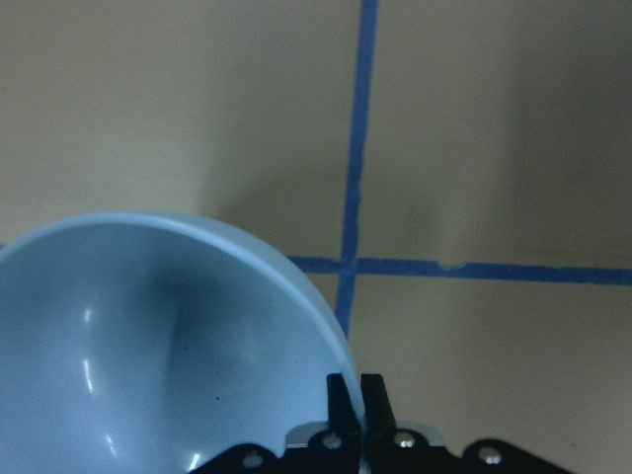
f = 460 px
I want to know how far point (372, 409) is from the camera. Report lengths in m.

Estimated at 0.133 m.

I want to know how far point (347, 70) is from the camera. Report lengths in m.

Estimated at 0.262 m.

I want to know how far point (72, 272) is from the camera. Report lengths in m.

Estimated at 0.165 m.

